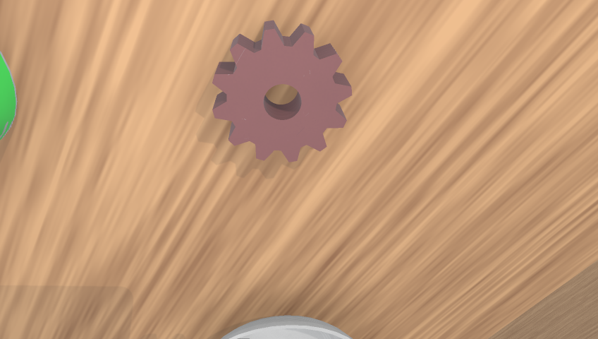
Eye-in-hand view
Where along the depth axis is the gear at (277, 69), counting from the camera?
Roughly 13.3 cm

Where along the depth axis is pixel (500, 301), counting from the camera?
Roughly 24.9 cm

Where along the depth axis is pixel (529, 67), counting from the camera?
Roughly 15.8 cm

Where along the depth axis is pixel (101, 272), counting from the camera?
Roughly 20.3 cm

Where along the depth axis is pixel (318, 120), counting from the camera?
Roughly 14.6 cm

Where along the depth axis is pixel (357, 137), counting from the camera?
Roughly 17.0 cm

